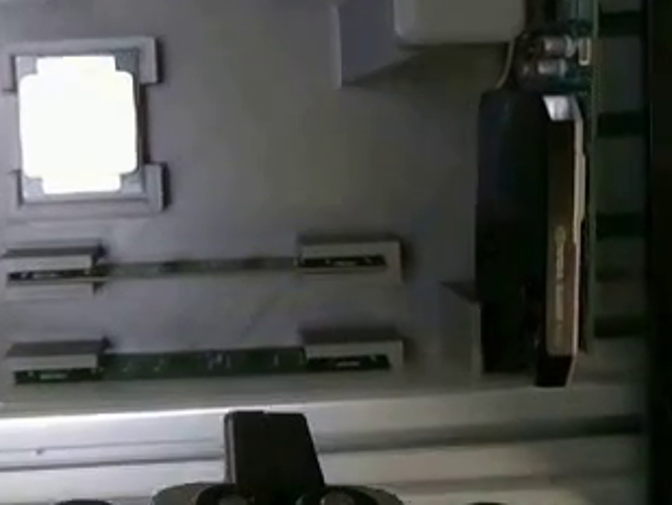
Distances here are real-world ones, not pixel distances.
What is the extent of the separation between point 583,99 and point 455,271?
0.10m

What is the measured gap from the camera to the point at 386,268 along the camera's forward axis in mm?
314

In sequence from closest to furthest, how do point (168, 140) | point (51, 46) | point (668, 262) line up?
point (51, 46)
point (168, 140)
point (668, 262)

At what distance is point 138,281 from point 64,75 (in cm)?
8.3

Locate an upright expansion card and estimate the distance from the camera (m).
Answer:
(546, 149), 0.265 m

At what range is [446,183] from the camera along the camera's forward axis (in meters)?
0.33

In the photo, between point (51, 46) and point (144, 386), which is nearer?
point (51, 46)

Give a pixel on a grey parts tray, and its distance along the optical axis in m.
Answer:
(225, 149), 0.321 m

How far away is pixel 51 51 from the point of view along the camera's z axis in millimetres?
297

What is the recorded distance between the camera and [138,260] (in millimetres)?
321

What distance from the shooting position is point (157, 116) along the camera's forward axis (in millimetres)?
316

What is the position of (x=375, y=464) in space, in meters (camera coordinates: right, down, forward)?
(0.014, 0.083, 0.353)

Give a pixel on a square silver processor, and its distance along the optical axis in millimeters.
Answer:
[83,129], 300 millimeters

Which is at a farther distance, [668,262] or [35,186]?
[668,262]

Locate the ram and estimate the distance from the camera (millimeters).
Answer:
(203, 362), 329 millimeters

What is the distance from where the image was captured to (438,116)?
331 millimetres

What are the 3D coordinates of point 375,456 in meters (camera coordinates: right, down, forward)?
(0.014, 0.080, 0.352)

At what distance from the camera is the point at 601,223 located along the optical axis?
0.35 metres

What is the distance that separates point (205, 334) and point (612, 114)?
0.18 m

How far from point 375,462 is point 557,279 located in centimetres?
12.3

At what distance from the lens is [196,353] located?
0.33 m
